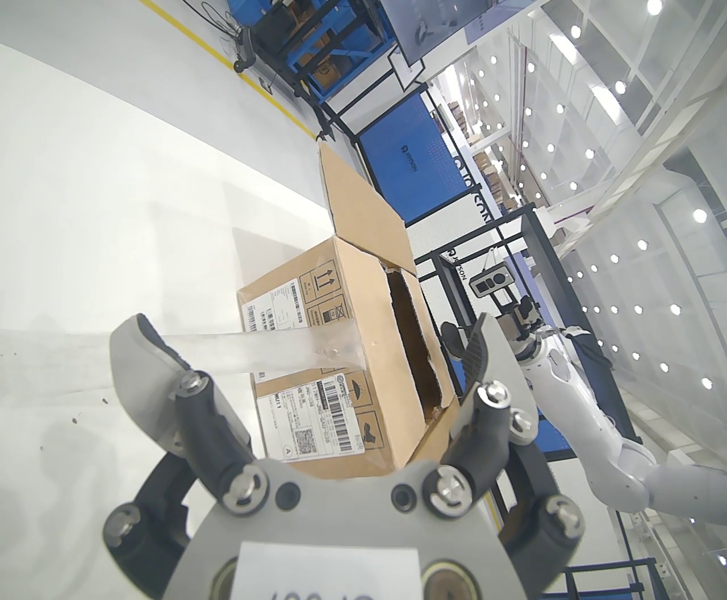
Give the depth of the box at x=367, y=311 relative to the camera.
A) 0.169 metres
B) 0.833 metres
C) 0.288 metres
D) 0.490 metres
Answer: C
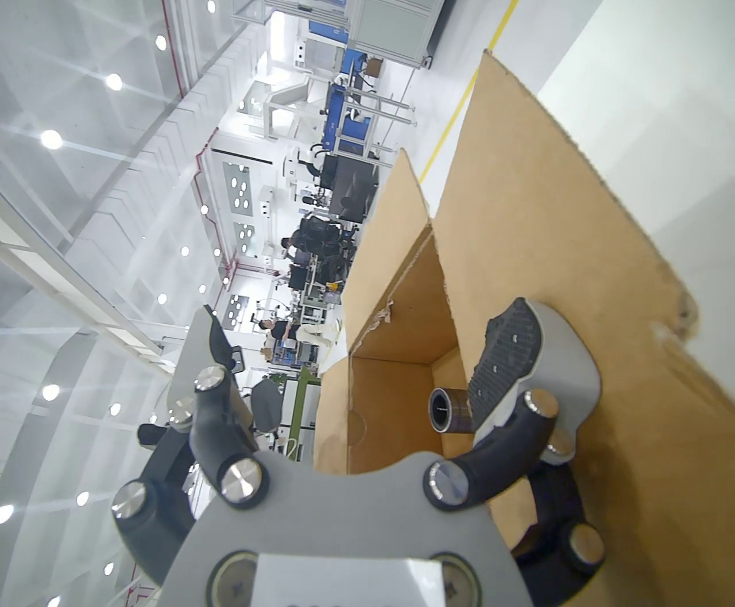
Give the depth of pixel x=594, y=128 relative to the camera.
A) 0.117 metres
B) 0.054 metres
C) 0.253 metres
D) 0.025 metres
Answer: C
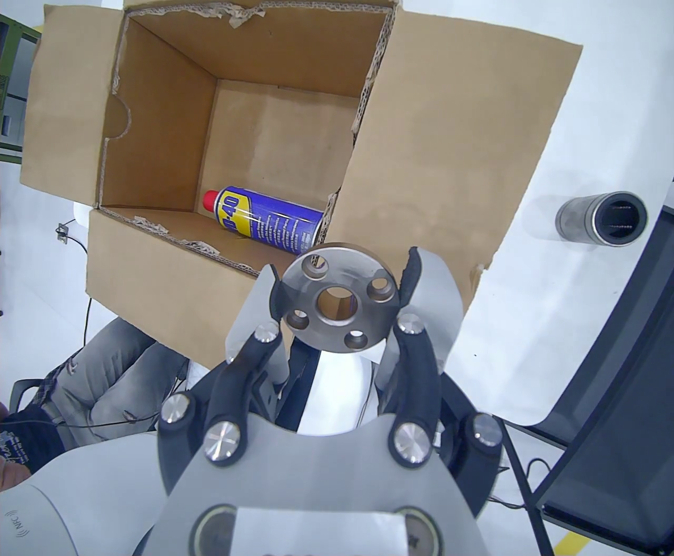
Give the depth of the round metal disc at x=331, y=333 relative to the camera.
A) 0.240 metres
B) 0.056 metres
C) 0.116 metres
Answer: C
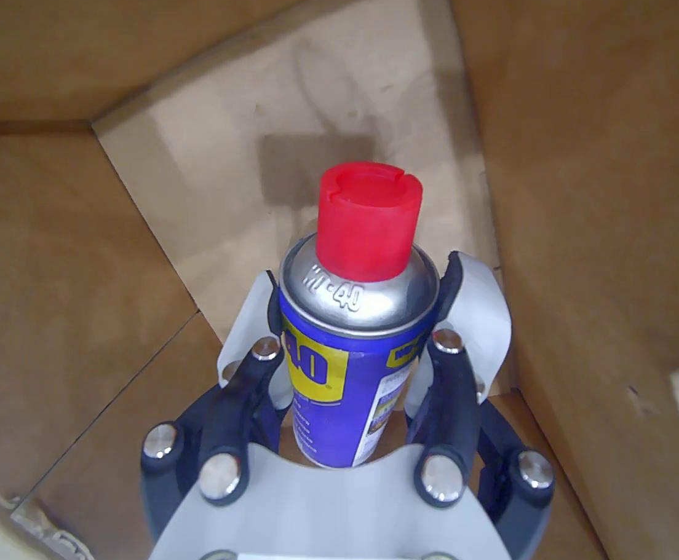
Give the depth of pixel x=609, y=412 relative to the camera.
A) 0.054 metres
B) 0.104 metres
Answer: B
